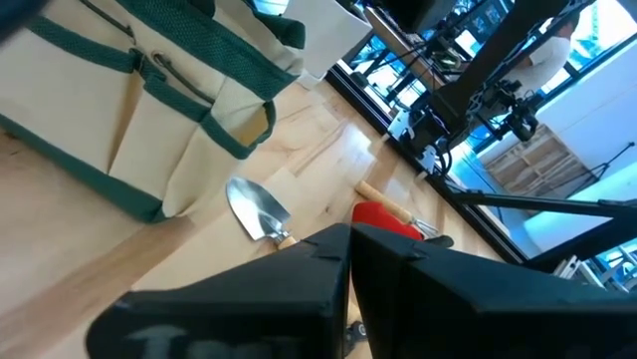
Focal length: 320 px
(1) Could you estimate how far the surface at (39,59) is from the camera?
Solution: approximately 174 mm
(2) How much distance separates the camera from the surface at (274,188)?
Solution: approximately 353 mm
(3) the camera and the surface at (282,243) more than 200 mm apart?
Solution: yes
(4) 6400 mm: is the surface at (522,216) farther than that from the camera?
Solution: no
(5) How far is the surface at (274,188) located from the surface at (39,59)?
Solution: approximately 219 mm
